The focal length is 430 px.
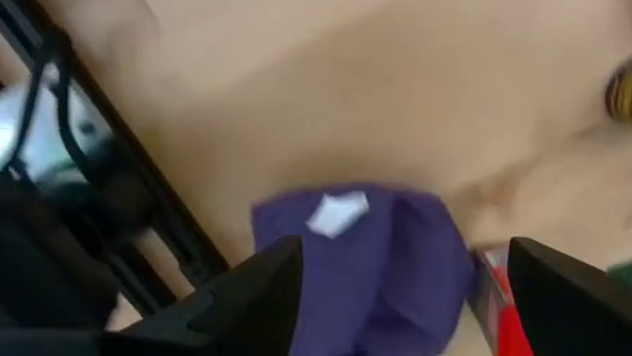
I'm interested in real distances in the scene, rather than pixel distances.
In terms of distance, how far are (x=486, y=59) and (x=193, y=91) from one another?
20.2 cm

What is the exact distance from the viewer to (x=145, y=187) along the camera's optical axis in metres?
0.31

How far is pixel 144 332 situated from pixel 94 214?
21.6 cm

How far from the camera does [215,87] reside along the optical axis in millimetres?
301

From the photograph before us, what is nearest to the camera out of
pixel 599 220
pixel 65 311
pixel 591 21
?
pixel 65 311

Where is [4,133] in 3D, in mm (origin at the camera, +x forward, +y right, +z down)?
(296, -202, -29)

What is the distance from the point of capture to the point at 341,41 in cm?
28.3

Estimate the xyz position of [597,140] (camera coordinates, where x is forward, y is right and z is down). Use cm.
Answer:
(29.7, 20.8, -2.8)

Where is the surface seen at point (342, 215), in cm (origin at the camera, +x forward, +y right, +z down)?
(26.4, 1.7, 2.3)

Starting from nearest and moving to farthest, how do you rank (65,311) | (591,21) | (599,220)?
(65,311) < (591,21) < (599,220)

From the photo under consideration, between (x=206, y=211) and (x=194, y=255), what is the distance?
0.03m

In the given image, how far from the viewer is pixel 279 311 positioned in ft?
0.28

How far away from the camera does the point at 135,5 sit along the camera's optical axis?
284 mm

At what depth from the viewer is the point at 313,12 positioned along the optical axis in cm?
27.8

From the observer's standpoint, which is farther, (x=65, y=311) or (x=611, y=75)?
(x=611, y=75)

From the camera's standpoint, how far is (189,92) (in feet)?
0.99

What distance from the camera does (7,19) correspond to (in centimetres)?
27.5

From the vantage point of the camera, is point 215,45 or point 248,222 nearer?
point 215,45

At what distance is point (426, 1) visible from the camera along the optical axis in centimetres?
27.0

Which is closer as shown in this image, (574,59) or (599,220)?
(574,59)

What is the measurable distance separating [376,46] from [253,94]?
0.295 ft

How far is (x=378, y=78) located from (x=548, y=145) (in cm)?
13.6

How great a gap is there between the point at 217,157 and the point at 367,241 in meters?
0.13
